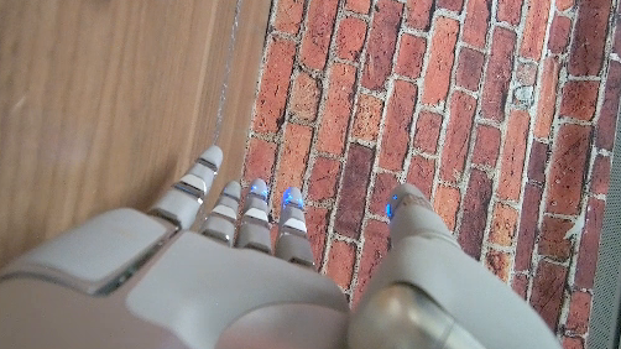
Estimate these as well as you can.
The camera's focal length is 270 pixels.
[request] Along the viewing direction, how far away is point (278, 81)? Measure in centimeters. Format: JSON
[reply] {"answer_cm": 56.6}
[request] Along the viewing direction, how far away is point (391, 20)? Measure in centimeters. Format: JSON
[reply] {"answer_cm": 61.0}
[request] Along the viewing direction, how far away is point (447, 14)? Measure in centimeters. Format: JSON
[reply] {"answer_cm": 63.4}
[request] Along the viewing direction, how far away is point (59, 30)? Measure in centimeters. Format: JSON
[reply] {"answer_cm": 8.0}
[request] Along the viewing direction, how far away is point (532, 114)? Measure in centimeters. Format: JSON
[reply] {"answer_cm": 66.7}
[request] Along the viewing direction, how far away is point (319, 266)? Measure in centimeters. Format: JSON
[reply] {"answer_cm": 57.1}
